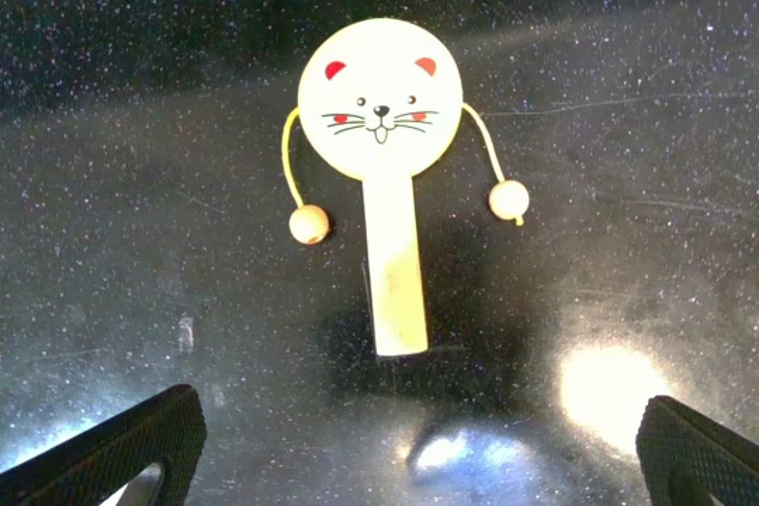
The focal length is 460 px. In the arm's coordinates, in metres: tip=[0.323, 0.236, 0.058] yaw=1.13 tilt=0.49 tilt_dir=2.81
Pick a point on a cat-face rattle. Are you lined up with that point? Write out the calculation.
Cat-face rattle: at (381, 93)
Spot straight below the gripper: (431, 353)
Offset right in the picture ~ -0.015 m
Offset up in the picture ~ 0.077 m
Picture right, in the arm's axes = (cos(yaw), sin(yaw)) = (cos(1.13), sin(1.13)) = (0.427, 0.904)
Picture up, in the arm's axes = (-sin(yaw), cos(yaw)) = (-0.904, 0.427)
Move = offset right * picture right + offset up * picture up = -0.015 * (0.427, 0.904) + 0.077 * (-0.904, 0.427) = (-0.076, 0.019) m
Target = tip + move = (0.323, 0.236) + (-0.076, 0.019) = (0.247, 0.255) m
Distance to move = sqrt((-0.076)**2 + 0.019**2) = 0.078 m
Lined up (within 0.02 m)? 0.078 >= 0.02, so no
